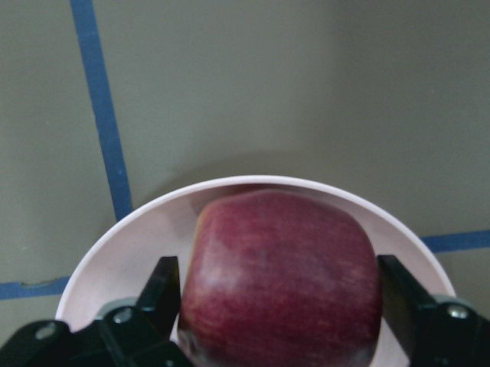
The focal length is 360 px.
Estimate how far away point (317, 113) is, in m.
0.169
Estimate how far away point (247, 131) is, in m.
0.171
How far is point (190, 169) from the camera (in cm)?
17.5
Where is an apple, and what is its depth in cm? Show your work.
Position in the image: (281, 292)
Edge pixels: (187, 277), (378, 277)
Apparent size = 378 - 187 = 191 px
Physical size ~ 6.2 cm
Depth = focal length * physical size / apparent size = 360 * 6.2 / 191 = 11.7 cm
